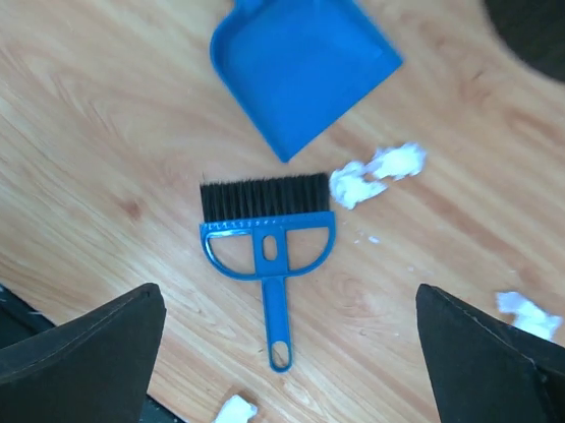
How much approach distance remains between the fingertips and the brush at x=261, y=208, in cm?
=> Approximately 16.4 centimeters.
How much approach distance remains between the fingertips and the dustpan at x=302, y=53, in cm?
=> Approximately 26.2 centimeters.
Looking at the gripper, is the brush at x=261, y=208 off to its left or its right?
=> Hmm, left.
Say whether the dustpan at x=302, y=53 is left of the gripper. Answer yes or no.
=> no
